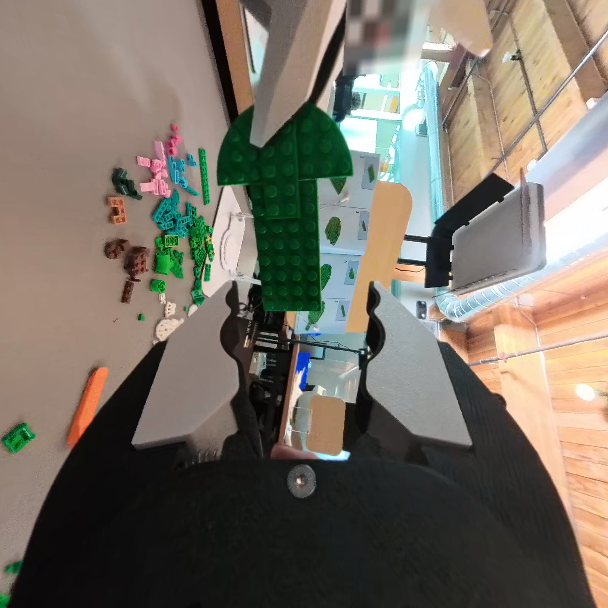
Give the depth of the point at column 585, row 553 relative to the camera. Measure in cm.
210.5

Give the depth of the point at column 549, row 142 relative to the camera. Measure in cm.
304.7

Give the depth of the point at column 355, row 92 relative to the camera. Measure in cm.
387.9

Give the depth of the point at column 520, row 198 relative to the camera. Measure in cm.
58.2

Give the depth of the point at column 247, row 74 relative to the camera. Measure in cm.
40.4

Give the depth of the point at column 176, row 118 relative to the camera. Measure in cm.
31.9

